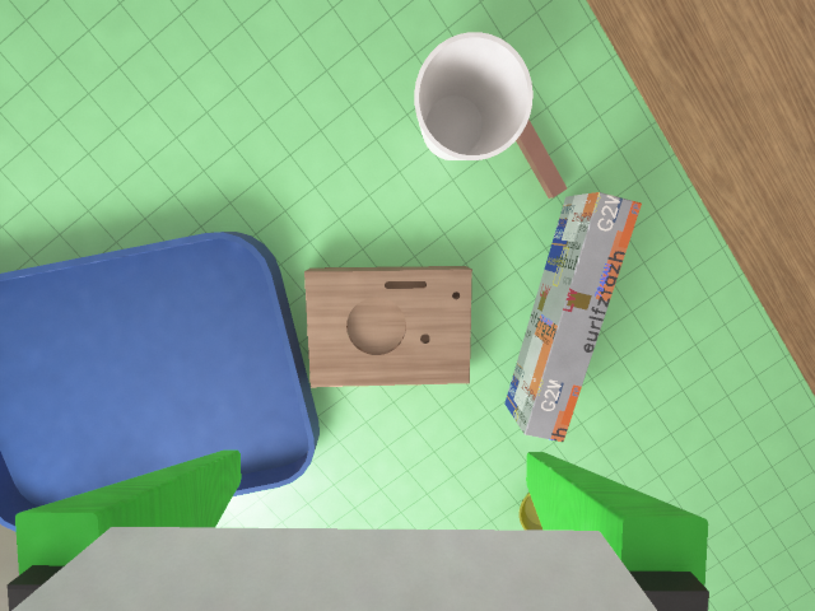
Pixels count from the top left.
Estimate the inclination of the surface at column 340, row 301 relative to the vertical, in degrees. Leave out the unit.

90

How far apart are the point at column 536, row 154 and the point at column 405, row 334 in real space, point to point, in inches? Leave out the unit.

7.2

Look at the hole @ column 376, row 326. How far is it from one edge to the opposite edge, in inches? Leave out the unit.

2.0

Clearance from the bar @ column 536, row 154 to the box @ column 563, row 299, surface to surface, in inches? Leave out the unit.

0.3

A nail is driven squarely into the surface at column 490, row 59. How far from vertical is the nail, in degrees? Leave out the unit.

82

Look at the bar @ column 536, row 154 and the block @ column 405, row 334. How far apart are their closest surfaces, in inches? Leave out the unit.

3.6

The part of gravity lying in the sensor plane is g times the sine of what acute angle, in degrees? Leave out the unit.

11

